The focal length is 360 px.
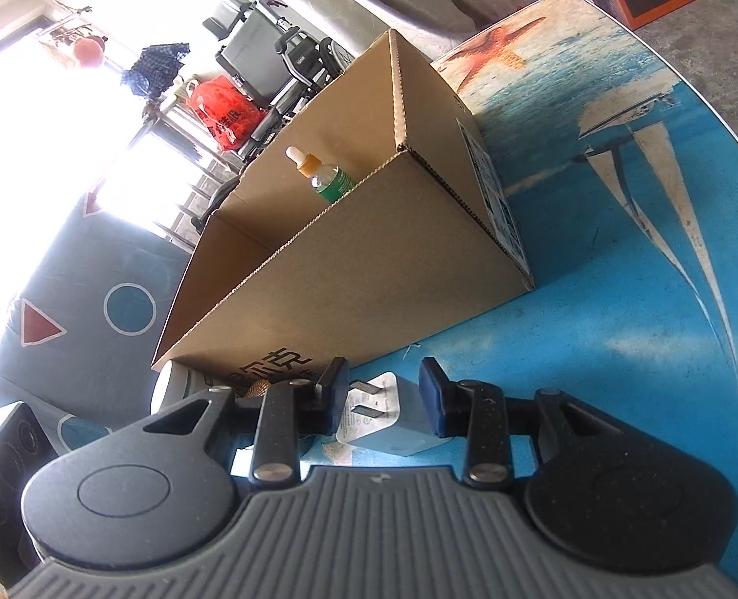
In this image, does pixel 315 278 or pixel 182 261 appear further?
pixel 182 261

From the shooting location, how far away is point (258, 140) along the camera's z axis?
4.359ft

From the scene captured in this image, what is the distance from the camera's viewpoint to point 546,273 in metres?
0.185

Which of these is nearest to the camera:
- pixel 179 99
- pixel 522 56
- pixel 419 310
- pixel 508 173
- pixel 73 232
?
pixel 419 310

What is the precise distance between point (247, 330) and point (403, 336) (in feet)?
0.324

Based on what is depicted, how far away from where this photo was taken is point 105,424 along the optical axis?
3.262 feet

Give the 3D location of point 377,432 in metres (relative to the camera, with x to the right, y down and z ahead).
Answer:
(0.003, 0.056, 0.147)

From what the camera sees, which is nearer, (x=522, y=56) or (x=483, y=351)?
(x=483, y=351)

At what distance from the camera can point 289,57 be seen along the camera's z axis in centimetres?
113.4

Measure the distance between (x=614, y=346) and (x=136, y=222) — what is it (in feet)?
5.478

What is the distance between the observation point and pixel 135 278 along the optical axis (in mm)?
1263

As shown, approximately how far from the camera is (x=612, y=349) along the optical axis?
0.460ft

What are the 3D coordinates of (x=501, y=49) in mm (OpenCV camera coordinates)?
(150, -286, 328)

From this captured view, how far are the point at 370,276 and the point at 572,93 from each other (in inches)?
8.79

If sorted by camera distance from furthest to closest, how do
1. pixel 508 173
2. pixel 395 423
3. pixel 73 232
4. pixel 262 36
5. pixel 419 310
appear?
pixel 262 36, pixel 73 232, pixel 508 173, pixel 419 310, pixel 395 423

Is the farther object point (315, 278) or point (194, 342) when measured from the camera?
point (194, 342)

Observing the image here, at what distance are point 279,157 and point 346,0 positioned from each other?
100.5 centimetres

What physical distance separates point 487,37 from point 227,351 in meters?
0.470

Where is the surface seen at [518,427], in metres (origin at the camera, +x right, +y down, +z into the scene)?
(0.038, 0.033, 0.085)

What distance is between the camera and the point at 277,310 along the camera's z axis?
204 millimetres

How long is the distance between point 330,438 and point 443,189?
19.2 cm

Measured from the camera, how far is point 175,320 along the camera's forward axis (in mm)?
335

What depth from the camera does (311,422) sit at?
0.098m
